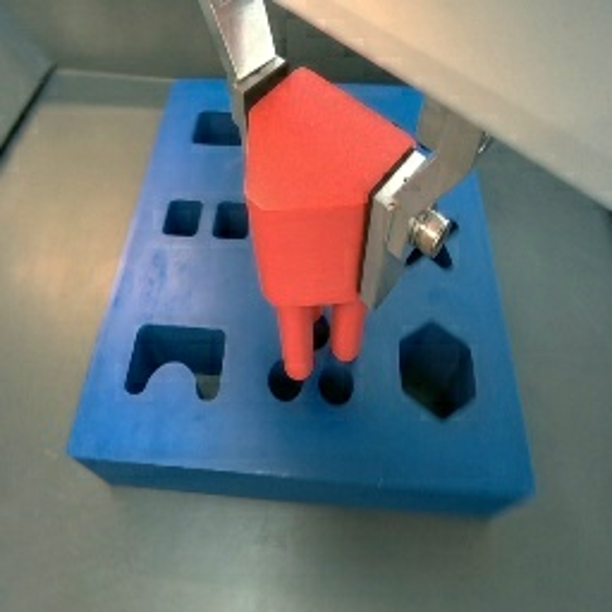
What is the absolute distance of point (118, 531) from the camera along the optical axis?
21.4 cm

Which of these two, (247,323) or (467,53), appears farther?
(247,323)

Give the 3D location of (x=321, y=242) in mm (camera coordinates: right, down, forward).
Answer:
(7, -15, 120)

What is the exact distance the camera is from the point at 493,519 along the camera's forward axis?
0.707 feet

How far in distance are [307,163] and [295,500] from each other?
153mm

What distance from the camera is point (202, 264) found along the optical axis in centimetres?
22.7

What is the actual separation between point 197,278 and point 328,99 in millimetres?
124

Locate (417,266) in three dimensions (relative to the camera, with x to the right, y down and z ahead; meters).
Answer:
(0.072, -0.018, 0.226)

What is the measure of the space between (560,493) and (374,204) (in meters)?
0.204

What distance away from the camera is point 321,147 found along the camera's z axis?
0.398 feet

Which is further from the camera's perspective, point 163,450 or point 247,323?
point 247,323

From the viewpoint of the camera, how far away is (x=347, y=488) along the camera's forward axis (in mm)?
186

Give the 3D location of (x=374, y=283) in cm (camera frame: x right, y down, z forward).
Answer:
(2.5, -0.6, 12.7)

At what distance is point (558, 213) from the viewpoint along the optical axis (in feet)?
1.011

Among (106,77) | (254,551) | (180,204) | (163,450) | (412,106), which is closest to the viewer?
(163,450)

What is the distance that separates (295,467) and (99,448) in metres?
0.098

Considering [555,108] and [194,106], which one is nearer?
[555,108]

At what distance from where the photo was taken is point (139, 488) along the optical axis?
0.733 feet

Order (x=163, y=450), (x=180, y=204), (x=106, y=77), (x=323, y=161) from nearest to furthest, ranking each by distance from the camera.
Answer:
(x=323, y=161) < (x=163, y=450) < (x=180, y=204) < (x=106, y=77)

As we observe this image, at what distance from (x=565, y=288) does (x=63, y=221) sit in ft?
1.315

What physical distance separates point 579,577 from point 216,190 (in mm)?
276

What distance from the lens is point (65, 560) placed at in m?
0.208

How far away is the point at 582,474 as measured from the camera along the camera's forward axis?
8.88 inches
